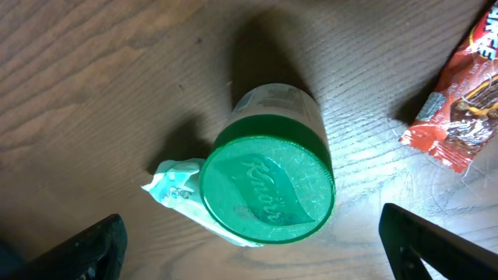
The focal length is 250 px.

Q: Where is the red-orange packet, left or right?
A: Right
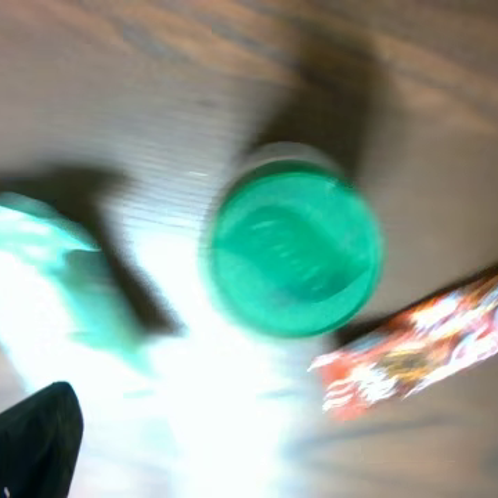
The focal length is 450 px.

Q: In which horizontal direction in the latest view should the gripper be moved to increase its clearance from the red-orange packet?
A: Left
